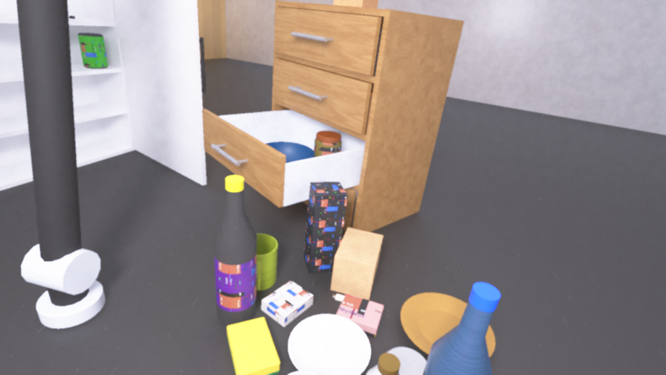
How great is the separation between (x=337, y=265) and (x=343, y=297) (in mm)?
73

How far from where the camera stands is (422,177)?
1.142 m

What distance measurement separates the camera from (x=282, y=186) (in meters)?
0.795

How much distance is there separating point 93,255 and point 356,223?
2.022 ft

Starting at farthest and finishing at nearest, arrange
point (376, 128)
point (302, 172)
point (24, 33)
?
1. point (376, 128)
2. point (302, 172)
3. point (24, 33)

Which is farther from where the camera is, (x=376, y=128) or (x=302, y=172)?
(x=376, y=128)

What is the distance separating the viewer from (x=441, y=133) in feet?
7.098

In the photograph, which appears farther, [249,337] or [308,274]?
[308,274]

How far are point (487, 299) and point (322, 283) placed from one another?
1.619 ft

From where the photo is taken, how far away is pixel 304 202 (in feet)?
3.877

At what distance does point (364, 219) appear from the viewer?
3.340ft

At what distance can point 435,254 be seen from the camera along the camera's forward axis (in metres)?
0.991

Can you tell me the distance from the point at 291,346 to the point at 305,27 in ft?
2.614

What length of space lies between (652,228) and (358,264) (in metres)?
1.216

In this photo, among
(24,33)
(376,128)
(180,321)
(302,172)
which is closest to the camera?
(24,33)

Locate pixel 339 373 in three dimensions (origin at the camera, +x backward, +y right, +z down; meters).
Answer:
(-0.624, 0.011, 0.325)

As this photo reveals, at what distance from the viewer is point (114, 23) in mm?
1234

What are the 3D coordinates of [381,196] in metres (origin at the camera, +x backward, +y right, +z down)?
(-1.030, 0.141, 0.025)

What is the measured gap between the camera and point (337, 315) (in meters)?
0.714

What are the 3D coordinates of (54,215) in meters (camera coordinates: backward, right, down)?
(-0.595, -0.466, 0.047)

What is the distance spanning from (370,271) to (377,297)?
0.278ft

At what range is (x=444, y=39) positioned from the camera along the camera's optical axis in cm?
93.5
